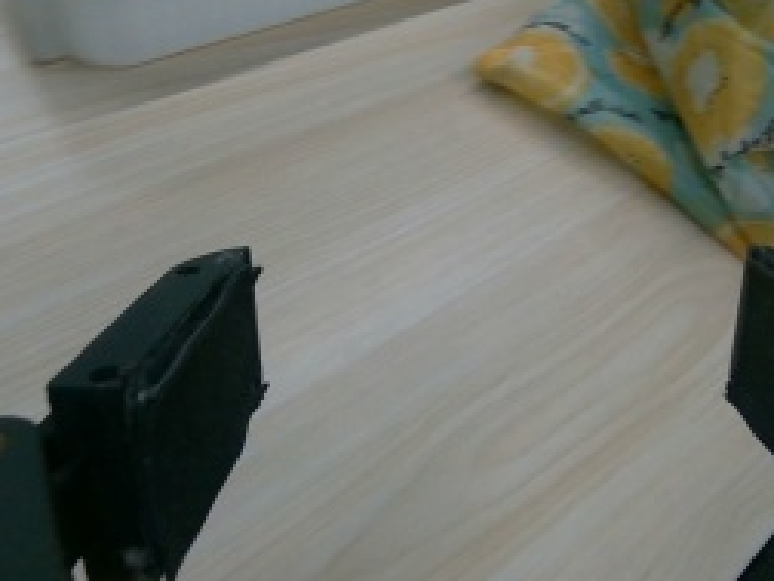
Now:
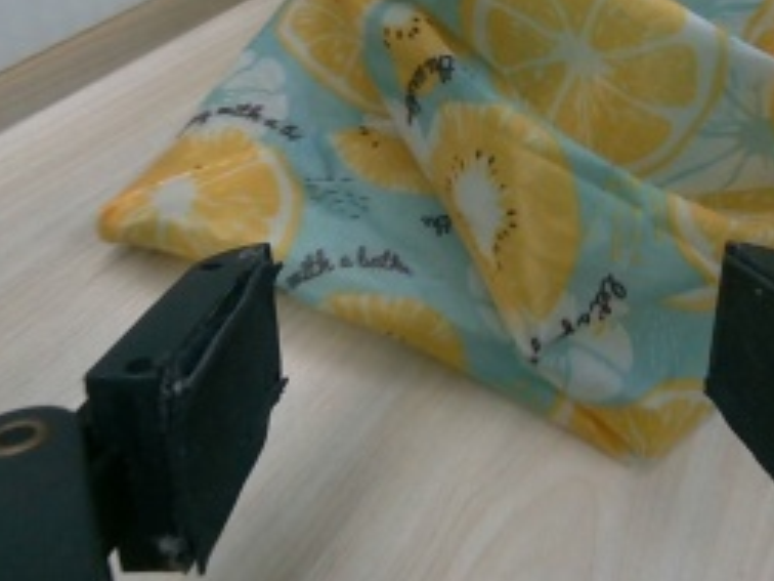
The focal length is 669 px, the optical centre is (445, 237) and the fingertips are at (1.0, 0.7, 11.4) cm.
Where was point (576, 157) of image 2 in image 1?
[768, 51]
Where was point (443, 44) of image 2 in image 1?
out of view
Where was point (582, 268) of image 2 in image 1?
[760, 112]
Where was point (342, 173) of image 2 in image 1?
[610, 70]
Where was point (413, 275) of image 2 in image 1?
[646, 129]
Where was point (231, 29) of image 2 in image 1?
out of view
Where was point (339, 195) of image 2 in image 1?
[609, 79]
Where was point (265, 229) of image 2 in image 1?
[570, 82]
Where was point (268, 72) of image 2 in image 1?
[571, 10]
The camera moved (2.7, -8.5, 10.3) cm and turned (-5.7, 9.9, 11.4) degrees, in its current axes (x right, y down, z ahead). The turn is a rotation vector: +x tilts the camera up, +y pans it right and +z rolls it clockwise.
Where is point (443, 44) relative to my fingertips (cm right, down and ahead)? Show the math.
Same point in image 1: out of view, so can't triangulate
Depth ≈ 14.4 cm
Right of the camera = (x − centre x) × depth ÷ focal length = (443 − 445) × 14.4 ÷ 669 = 0.0 cm
Down from the camera = (y − centre y) × depth ÷ focal length = (44 − 237) × 14.4 ÷ 669 = -4.2 cm
Offset = (right, down, depth) − fingertips = (0.0, -4.2, 14.4) − (1.0, 0.7, 11.4) = (-1.0, -4.9, 3.0) cm
Between the fingers? no
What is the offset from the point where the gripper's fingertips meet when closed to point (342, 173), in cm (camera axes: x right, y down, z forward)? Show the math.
Same point in image 1: (610, 70)
Lens distortion: small
Corrected for the turn = (610, 70) rotated by (5.7, -9.9, -11.4) degrees = (452, -16)
Shift in y = -16 − 173 = -189 px
Pixels from centre = -16 − 237 = -253 px
Depth = (focal length × move down − pixels from centre × move ahead) ÷ shift = (669 × (-8.5) − (-253) × 10.3) ÷ (-189) = (-5686.5 − (-2605.9)) ÷ (-189) = -3080.6 ÷ (-189) = 16.3 cm
Right of the camera = (x − centre x) × depth ÷ focal length = (342 − 445) × 16.3 ÷ 669 = -2.5 cm
Down from the camera = (y − centre y) × depth ÷ focal length = (173 − 237) × 16.3 ÷ 669 = -1.6 cm
Offset = (right, down, depth) − fingertips = (-2.5, -1.6, 16.3) − (1.0, 0.7, 11.4) = (-3.5, -2.3, 4.9) cm
Between the fingers? no
